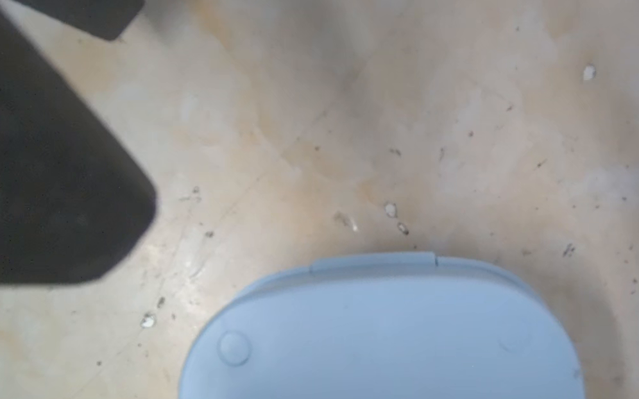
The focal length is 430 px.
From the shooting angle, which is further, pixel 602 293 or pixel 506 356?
pixel 602 293

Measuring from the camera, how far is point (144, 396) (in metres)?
0.137

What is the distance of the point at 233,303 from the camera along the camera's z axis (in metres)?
0.090

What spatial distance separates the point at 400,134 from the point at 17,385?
14.0 cm

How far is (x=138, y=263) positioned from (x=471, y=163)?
0.103m

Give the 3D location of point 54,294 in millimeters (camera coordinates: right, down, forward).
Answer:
(-80, 29, 143)

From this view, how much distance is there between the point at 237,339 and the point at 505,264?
0.076 meters

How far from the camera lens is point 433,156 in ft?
0.401

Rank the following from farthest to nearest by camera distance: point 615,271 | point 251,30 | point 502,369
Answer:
point 251,30, point 615,271, point 502,369

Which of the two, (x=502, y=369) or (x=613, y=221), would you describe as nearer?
(x=502, y=369)

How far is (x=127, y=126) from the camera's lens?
0.141 metres

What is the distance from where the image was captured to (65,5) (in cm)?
11.9

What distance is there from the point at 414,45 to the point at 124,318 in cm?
11.4

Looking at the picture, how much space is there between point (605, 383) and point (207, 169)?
0.131 m

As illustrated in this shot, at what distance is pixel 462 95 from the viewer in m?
0.121

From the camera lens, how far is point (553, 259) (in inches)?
4.48

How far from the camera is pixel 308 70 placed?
130 millimetres

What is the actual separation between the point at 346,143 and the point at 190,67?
0.049 metres

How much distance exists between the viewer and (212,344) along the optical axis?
3.49 inches

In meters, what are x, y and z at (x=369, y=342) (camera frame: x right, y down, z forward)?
(0.010, 0.027, 0.083)

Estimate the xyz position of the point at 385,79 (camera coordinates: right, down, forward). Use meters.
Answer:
(0.019, -0.031, 0.126)

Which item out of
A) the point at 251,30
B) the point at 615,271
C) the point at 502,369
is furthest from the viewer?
the point at 251,30

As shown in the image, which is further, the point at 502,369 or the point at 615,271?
the point at 615,271
